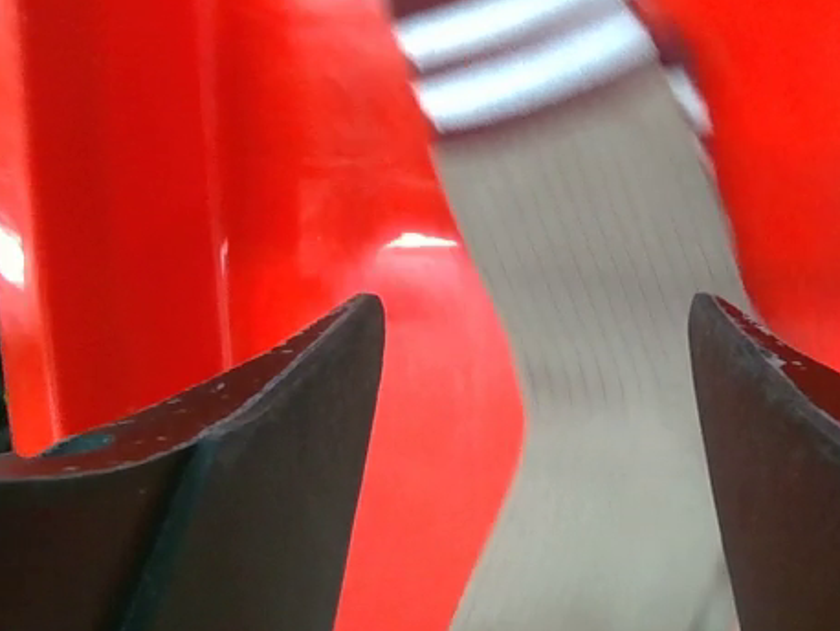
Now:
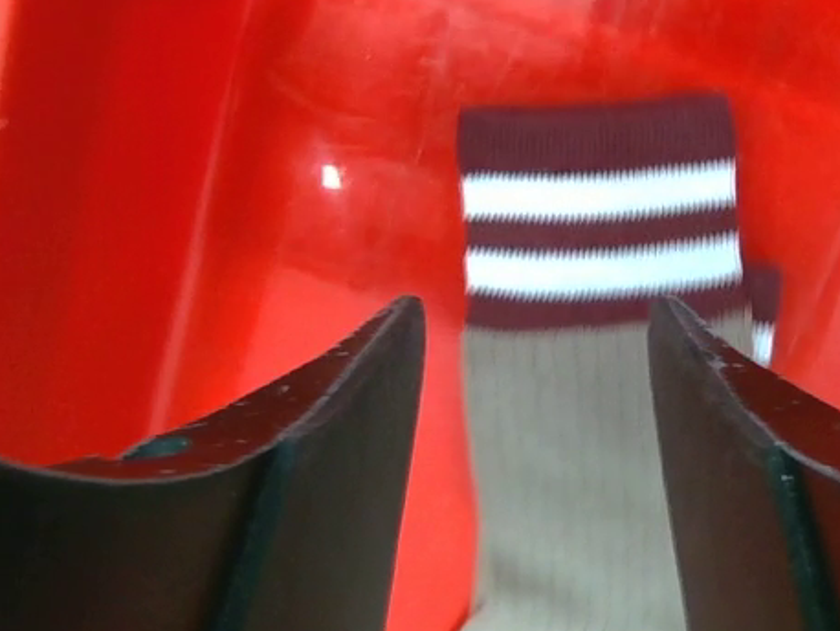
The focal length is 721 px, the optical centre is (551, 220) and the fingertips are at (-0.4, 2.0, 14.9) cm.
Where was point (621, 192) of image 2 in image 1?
[530, 1]
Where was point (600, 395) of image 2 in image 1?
[573, 199]
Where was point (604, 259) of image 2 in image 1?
[534, 60]
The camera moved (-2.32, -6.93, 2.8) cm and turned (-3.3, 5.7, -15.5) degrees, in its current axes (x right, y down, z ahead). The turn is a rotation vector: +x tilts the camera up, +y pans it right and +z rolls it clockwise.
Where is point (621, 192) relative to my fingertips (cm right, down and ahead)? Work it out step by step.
In image 1: (530, 1)
Lens distortion: small
Without the rotation = (530, 1) rotated by (3.3, -5.7, 15.5) degrees = (524, -53)
Disparity in y = -53 - 192 = -245 px
Pixels from centre = -53 - 220 = -273 px
Depth = (focal length * move down - pixels from centre * move ahead) / disparity = (721 * (-6.93) - (-273) * 2.8) / (-245) = (-4996.53 - (-764.4)) / (-245) = -4232.13 / (-245) = 17.3 cm
Right of the camera = (x - centre x) * depth / focal length = (621 - 551) * 17.3 / 721 = 1.7 cm
Down from the camera = (y - centre y) * depth / focal length = (192 - 220) * 17.3 / 721 = -0.7 cm
Offset = (right, down, depth) - fingertips = (1.7, -0.7, 17.3) - (-0.4, 2.0, 14.9) = (2.1, -2.7, 2.4) cm
Between the fingers? no
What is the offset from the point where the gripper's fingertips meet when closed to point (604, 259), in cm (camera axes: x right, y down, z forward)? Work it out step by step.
In image 1: (534, 60)
Lens distortion: small
Without the rotation = (534, 60) rotated by (3.3, -5.7, 15.5) degrees = (512, 7)
Disparity in y = 7 - 259 = -252 px
Pixels from centre = 7 - 220 = -213 px
Depth = (focal length * move down - pixels from centre * move ahead) / disparity = (721 * (-6.93) - (-213) * 2.8) / (-252) = (-4996.53 - (-596.4)) / (-252) = -4400.13 / (-252) = 17.5 cm
Right of the camera = (x - centre x) * depth / focal length = (604 - 551) * 17.5 / 721 = 1.3 cm
Down from the camera = (y - centre y) * depth / focal length = (259 - 220) * 17.5 / 721 = 0.9 cm
Offset = (right, down, depth) - fingertips = (1.3, 0.9, 17.5) - (-0.4, 2.0, 14.9) = (1.7, -1.1, 2.6) cm
Between the fingers? no
